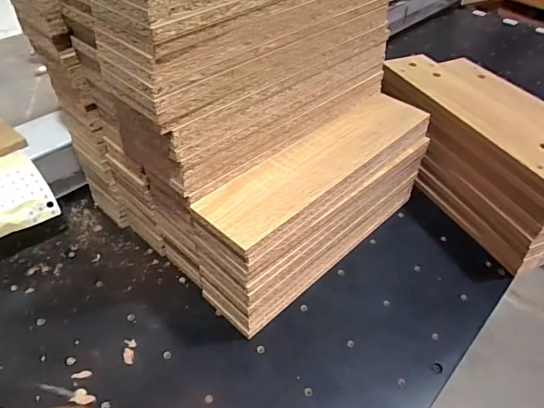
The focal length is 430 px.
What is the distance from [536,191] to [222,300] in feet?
1.32

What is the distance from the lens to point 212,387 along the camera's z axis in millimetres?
484

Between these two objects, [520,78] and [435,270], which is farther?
[520,78]

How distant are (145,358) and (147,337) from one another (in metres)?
0.03

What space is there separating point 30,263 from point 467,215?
0.64 meters

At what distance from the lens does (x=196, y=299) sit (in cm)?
57.2

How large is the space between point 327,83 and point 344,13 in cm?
8.5

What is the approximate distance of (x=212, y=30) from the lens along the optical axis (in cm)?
38.4

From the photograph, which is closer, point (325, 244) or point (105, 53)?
point (105, 53)

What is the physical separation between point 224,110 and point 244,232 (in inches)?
5.00

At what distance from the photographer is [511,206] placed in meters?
0.56

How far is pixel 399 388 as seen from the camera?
19.22 inches

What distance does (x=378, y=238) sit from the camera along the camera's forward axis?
652 mm

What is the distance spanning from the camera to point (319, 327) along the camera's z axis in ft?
1.79

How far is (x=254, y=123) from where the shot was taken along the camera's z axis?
1.608 ft

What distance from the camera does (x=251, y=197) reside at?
0.49 meters

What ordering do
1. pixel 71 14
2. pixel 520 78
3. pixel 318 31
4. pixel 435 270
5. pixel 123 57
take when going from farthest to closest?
pixel 520 78
pixel 435 270
pixel 318 31
pixel 71 14
pixel 123 57

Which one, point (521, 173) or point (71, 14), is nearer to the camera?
point (71, 14)

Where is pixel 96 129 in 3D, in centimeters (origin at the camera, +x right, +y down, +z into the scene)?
(-22.6, -9.5, 55.3)

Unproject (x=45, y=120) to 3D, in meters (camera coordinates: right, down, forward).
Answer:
(-0.350, -0.129, 0.665)

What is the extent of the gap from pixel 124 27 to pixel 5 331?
40.1 cm

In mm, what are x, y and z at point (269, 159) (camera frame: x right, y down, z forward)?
(-3, -56, 541)

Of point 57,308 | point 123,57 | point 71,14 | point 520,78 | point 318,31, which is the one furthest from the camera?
point 520,78
